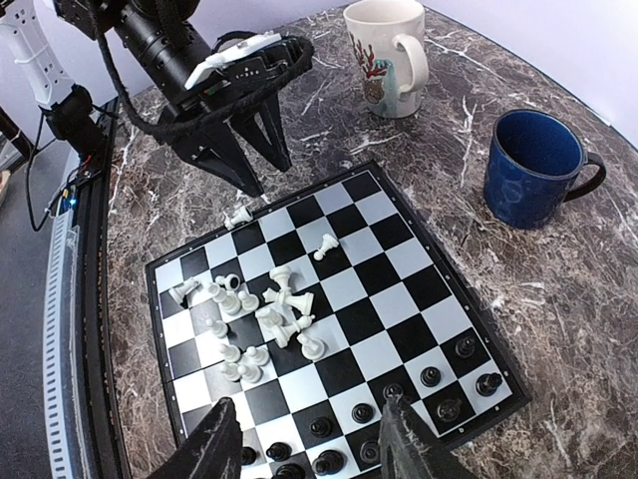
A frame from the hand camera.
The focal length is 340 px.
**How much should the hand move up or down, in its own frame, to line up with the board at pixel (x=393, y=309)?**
It's 8.0 cm down.

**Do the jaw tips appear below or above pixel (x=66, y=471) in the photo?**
The jaw tips appear above pixel (x=66, y=471) in the photo.

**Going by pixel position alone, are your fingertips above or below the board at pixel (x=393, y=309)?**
The fingertips appear below the board at pixel (x=393, y=309) in the image.

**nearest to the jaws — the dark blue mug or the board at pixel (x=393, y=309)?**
It's the board that's closer.

